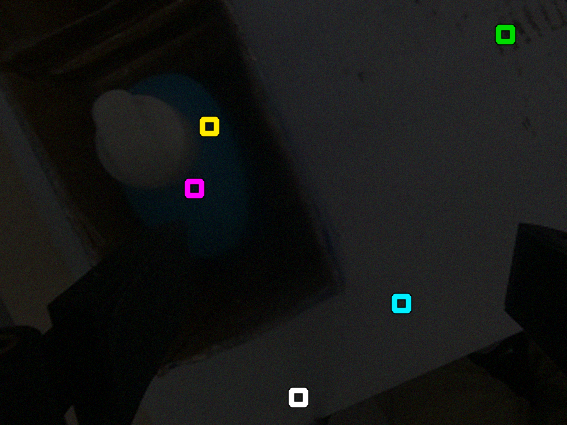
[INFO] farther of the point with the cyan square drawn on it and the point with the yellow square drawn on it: the point with the cyan square drawn on it
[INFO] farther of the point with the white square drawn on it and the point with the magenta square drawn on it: the point with the white square drawn on it
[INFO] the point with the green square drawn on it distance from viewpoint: 0.305 m
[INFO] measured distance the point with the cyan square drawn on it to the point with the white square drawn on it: 0.124 m
